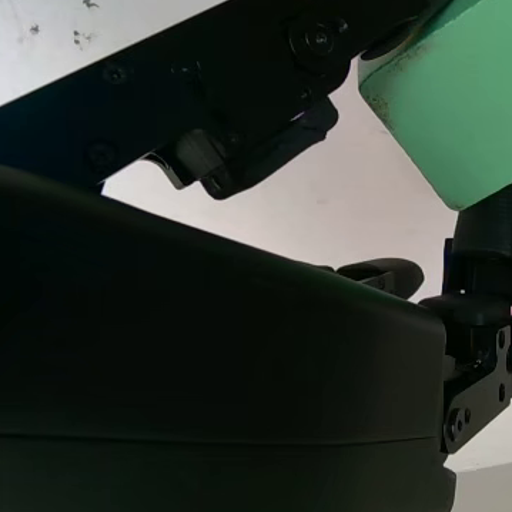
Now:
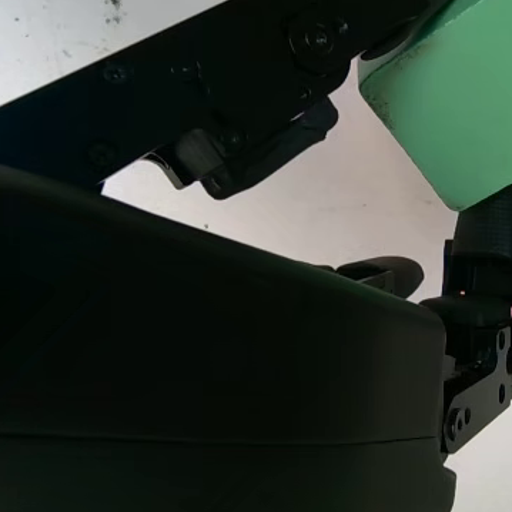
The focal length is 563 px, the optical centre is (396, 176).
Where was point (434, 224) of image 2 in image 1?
[391, 154]
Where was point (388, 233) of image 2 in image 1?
[349, 164]
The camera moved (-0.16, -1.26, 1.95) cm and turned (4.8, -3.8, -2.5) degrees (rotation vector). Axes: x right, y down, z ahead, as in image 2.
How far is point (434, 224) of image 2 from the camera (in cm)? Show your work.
In image 1: (391, 154)
Lens distortion: small
Without the rotation = (391, 154) rotated by (-4.8, 3.8, 2.5) degrees = (428, 202)
Disparity in y = 202 - 224 = -22 px
Pixels from centre = 202 - 176 = 26 px
Depth = (focal length * move down - pixels from centre * move ahead) / disparity = (563 * (-1.26) - 26 * 1.95) / (-22) = (-709.38 - 50.7) / (-22) = -760.08 / (-22) = 34.5 cm
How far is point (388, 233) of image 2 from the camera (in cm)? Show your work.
In image 1: (349, 164)
Lens distortion: small
Without the rotation = (349, 164) rotated by (-4.8, 3.8, 2.5) degrees = (386, 210)
Disparity in y = 210 - 233 = -23 px
Pixels from centre = 210 - 176 = 34 px
Depth = (focal length * move down - pixels from centre * move ahead) / disparity = (563 * (-1.26) - 34 * 1.95) / (-23) = (-709.38 - 66.3) / (-23) = -775.68 / (-23) = 33.7 cm
